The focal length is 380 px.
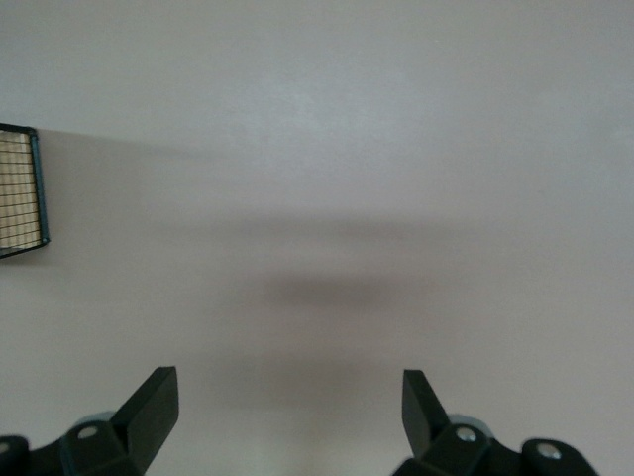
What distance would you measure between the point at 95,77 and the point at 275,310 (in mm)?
386

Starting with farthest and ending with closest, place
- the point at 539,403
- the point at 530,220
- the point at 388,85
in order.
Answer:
the point at 539,403 → the point at 530,220 → the point at 388,85

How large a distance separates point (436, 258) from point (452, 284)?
1.74 inches

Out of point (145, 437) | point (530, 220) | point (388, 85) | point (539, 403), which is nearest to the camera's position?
point (145, 437)

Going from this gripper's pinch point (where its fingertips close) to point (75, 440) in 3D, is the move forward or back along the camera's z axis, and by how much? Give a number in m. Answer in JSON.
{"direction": "back", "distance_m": 0.064}

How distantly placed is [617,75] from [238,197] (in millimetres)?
506

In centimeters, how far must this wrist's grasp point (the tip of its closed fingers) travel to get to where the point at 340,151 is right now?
38.1

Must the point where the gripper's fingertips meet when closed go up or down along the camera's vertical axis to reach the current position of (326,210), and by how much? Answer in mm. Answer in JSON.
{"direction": "up", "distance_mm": 98}

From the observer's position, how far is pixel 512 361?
0.555 meters

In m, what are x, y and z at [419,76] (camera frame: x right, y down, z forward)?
(0.126, -0.205, 0.480)

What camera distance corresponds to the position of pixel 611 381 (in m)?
0.559

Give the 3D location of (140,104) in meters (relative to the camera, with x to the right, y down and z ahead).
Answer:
(-0.232, -0.174, 0.492)

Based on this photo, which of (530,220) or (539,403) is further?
(539,403)

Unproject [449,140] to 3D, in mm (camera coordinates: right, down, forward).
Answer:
(168, -129, 495)

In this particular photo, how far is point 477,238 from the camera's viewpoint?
520 mm

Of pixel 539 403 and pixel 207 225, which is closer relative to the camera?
pixel 207 225

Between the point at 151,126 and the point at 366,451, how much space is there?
1.853 ft

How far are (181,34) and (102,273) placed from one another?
33.8cm

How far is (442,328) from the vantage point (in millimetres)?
547

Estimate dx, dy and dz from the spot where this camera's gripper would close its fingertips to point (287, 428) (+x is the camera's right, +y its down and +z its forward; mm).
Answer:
(-38, 229, 418)

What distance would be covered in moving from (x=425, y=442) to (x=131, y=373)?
0.564 meters

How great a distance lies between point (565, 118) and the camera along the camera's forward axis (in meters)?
0.488

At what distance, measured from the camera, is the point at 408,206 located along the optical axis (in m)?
0.513

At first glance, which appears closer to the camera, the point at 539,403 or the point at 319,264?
the point at 319,264

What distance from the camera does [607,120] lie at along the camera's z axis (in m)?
0.487

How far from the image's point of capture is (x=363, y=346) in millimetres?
553

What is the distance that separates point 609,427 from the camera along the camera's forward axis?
1.884 ft
